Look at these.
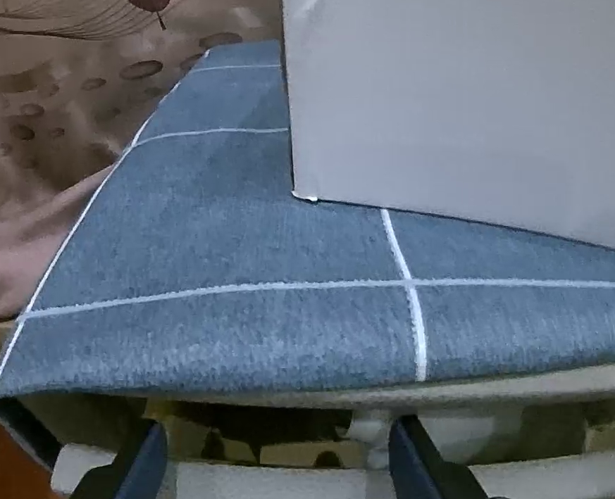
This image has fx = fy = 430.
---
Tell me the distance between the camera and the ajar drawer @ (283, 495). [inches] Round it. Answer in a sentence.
The depth is 4in.
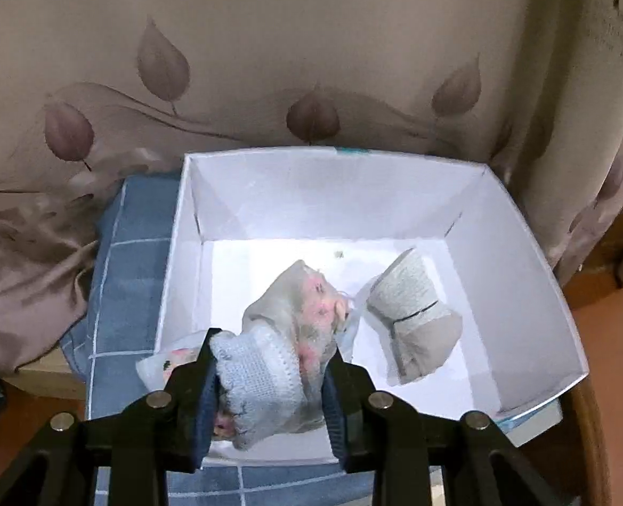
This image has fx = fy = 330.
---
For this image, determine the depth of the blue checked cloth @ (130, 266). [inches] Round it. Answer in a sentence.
The camera is 12in from the blue checked cloth @ (130, 266).
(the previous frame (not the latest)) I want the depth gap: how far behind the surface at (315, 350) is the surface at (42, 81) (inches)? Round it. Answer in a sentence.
The surface at (42, 81) is 11in farther back.
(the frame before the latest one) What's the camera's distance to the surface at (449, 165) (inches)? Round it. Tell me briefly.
6in.
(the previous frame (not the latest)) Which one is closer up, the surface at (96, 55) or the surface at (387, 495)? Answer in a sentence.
That's the surface at (387, 495).
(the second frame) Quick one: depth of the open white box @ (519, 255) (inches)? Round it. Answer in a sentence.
The camera is 10in from the open white box @ (519, 255).
